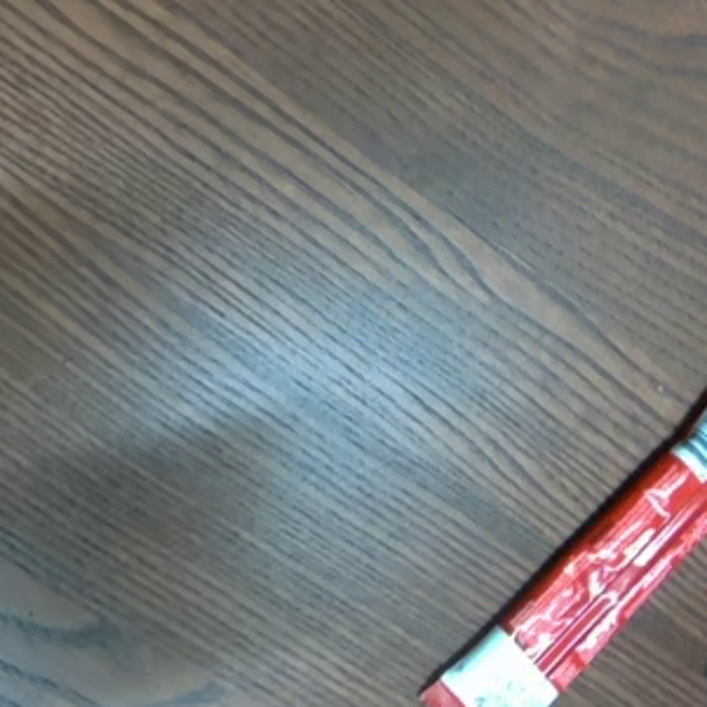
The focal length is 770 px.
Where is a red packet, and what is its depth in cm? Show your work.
Pixel: (496, 689)
Edge pixels: (584, 538), (644, 598)
Size in the image = √((644 − 584)² + (598 − 538)²) = 85 px
Physical size ≈ 2.8 cm
Distance from the camera = focal length × physical size ÷ size in the image = 770 × 2.8 ÷ 85 = 25.4 cm
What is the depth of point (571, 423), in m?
0.253
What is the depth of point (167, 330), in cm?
22.4
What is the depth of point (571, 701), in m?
0.250
